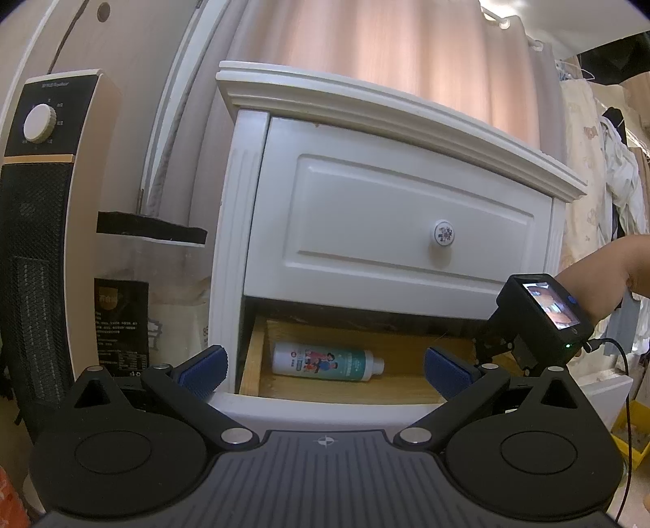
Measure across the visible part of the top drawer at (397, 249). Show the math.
True size ≈ 26.1 cm
Edges: (389, 311), (411, 145)
Size in pixels = √((411 - 389)² + (311 - 145)²) = 167 px
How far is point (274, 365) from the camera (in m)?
0.538
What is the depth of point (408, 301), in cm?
47.3
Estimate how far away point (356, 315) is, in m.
0.611
